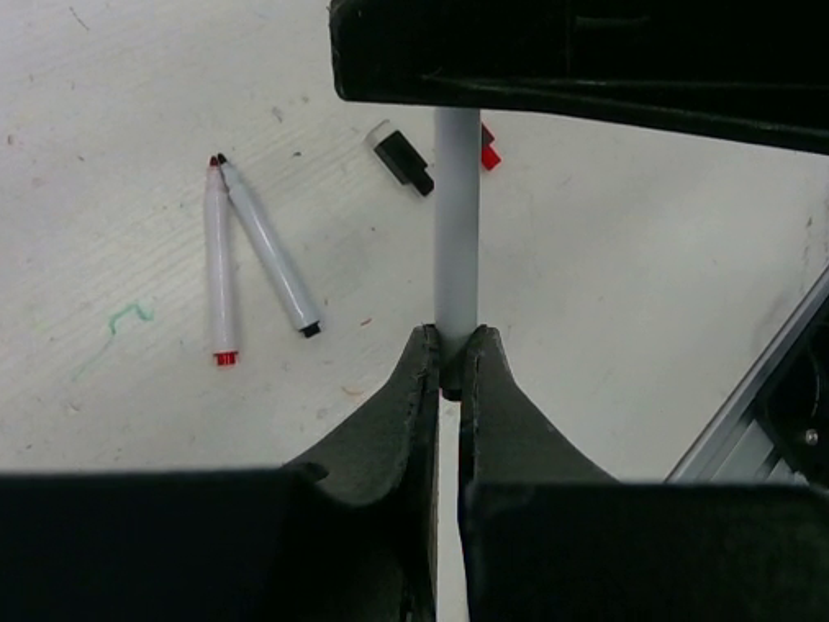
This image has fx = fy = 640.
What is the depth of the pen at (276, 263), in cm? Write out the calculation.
Real span ≈ 8.7 cm
Endpoints: (221, 155), (313, 334)
Span in pixels = √((313 − 221)² + (334 − 155)²) = 201 px
Distance = focal length × real span ÷ span in pixels = 640 × 8.7 ÷ 201 = 27.7 cm
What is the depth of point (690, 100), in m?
0.083
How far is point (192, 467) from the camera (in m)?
0.248
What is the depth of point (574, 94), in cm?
8.5
